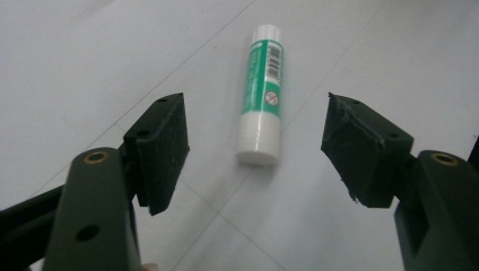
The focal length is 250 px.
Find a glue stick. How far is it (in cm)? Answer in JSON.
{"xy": [260, 95], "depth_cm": 14.9}
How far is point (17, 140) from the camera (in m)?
0.160
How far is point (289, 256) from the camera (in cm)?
13.7
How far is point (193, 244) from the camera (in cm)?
13.9
